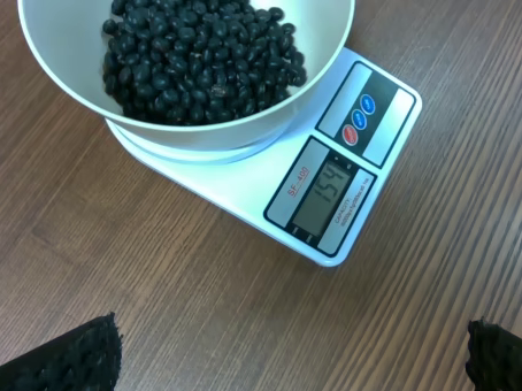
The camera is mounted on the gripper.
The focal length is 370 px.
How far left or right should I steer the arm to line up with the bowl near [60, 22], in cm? 13.0 centimeters left.
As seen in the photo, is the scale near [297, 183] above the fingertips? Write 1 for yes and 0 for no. 1.
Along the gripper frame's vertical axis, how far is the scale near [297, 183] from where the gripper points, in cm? 2.4 centimeters down.
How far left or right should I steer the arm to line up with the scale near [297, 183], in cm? 0.3 centimeters left.
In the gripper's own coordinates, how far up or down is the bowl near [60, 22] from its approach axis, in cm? 7.5 centimeters up.
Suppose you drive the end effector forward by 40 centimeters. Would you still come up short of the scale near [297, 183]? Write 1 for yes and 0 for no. 0
